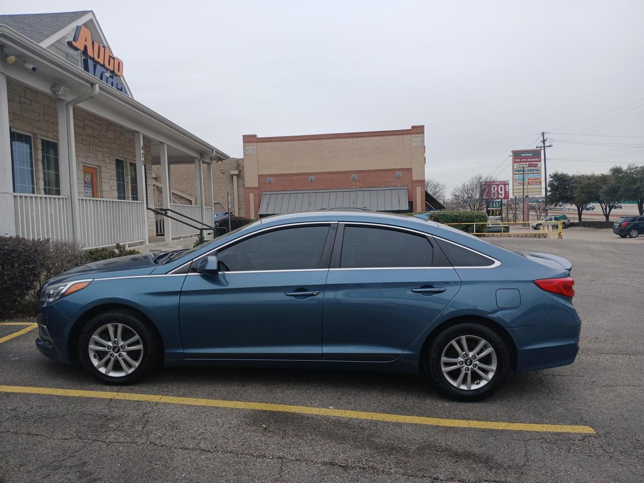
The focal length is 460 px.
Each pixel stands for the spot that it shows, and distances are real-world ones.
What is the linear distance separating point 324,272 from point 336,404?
1.10 m

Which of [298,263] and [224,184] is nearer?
[298,263]

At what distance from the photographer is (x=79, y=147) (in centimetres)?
1159

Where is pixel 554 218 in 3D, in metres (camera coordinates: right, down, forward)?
(25.57, -2.49, 50.91)

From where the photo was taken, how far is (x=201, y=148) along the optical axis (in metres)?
15.9

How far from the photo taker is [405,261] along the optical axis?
13.3 feet

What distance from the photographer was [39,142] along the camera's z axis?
405 inches

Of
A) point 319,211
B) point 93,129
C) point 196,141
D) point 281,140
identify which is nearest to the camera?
point 319,211

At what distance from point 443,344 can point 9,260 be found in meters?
5.73

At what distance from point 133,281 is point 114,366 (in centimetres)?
78

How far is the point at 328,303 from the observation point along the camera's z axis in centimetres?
390

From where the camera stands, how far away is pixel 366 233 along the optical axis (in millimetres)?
4152

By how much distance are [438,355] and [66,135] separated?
8.31m

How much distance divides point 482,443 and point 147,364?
2.79 m

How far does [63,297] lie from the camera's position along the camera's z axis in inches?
161

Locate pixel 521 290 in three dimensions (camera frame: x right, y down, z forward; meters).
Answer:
(1.66, 0.40, 3.85)

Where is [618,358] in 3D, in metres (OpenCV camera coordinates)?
(3.24, 1.28, 5.05)

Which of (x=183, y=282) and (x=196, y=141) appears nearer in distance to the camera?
(x=183, y=282)

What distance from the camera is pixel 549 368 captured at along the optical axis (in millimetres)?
4254

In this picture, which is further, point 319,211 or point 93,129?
point 93,129

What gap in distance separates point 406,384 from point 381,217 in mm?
1569

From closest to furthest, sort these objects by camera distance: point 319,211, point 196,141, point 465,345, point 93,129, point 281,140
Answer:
point 465,345
point 319,211
point 93,129
point 196,141
point 281,140

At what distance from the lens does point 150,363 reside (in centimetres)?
405
